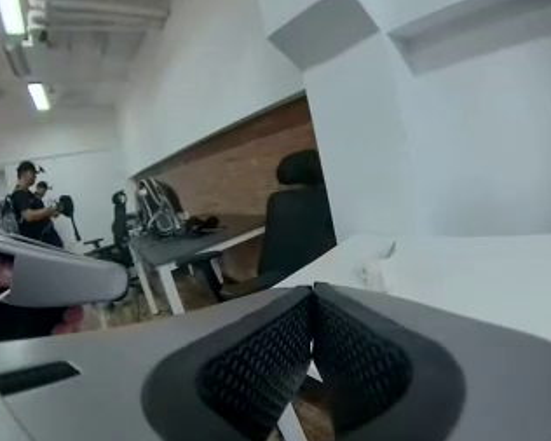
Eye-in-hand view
Input: the depth at the cup at <375, 267>?
Output: About 0.56 meters
Input: Does the surface at <138, 156> sit beyond the 8 meters mark from the camera? Write 1 for yes and 0 for no.
Output: 0
Input: Distance, the cup at <375, 267> to the surface at <81, 213>?
Output: About 5.17 meters
Input: how far is the surface at <278, 258> from the surface at <511, 253> in real life
Output: About 0.99 meters
Input: Work out how far the surface at <473, 225> is from the camera's viewpoint.
Output: About 0.80 meters
Input: distance camera the surface at <511, 253>
Output: About 0.50 meters
Input: How far is the surface at <81, 213> from where the picture was taken?
Output: About 4.25 meters
